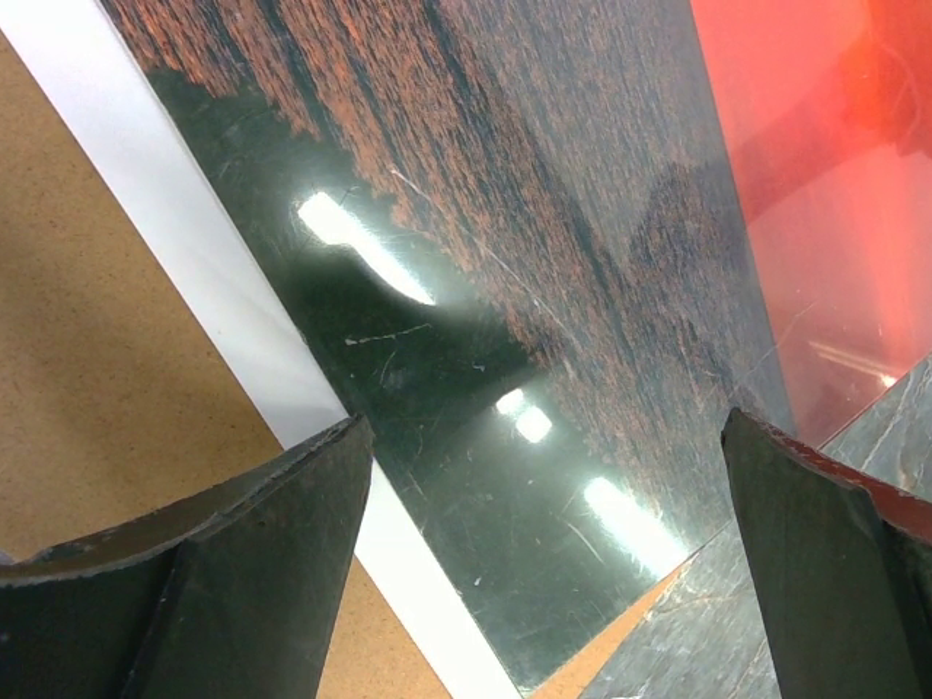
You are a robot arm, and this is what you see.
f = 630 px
> Does the end effector have to travel left to line up with the white strip at pixel (61, 35)?
[A] Yes
[B] No
[A] Yes
> Need depth of the white strip at pixel (61, 35) from the camera.
[A] 68 mm
[B] 110 mm
[C] 177 mm
[D] 42 mm
[B] 110 mm
